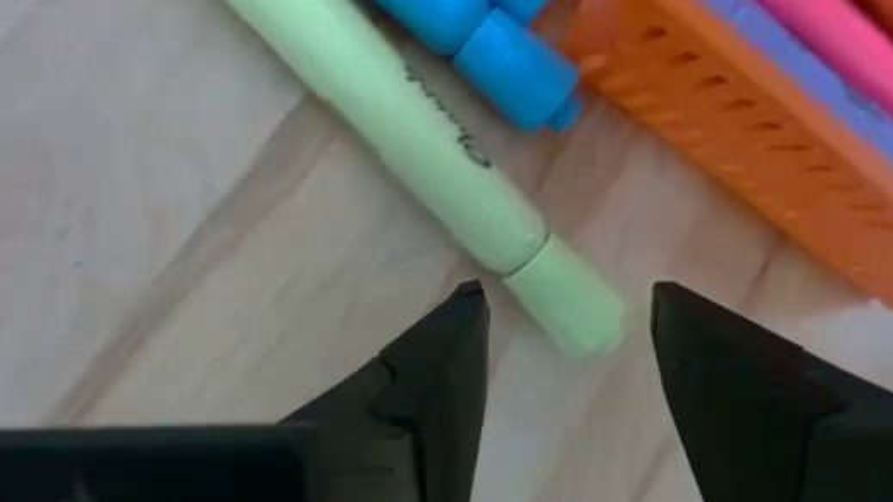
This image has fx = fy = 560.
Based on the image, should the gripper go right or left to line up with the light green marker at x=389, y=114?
Left
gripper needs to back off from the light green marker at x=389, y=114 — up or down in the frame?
Down
